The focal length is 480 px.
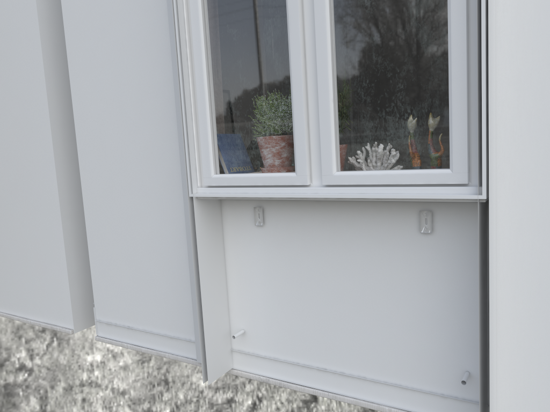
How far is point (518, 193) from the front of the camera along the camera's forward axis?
1410 mm

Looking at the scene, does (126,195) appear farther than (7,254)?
No

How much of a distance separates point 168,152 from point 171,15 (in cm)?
58

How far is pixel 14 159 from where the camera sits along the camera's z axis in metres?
2.79

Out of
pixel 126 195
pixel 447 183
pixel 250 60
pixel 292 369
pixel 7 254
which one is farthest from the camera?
pixel 7 254

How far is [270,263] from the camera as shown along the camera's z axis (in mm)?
1940

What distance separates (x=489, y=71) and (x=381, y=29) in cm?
36

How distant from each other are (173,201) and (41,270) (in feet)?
3.84

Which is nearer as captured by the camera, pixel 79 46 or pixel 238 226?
pixel 238 226

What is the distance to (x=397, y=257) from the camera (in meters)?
1.66

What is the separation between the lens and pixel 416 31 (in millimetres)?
1414

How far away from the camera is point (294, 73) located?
1615mm

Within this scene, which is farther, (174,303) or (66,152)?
(66,152)

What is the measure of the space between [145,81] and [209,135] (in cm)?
54

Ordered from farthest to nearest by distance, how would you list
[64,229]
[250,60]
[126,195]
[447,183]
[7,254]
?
[7,254], [64,229], [126,195], [250,60], [447,183]

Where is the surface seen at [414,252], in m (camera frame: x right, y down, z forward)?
(0.48, 0.16, 1.62)

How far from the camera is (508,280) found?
146 cm

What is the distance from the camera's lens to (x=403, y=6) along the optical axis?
1425 mm

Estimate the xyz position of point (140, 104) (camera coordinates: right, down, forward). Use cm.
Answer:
(-62, -46, 220)

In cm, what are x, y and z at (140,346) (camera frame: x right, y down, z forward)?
(-68, 72, 242)

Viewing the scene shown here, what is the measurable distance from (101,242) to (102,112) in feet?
2.19

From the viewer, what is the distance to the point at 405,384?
1707 millimetres

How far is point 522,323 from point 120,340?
192cm
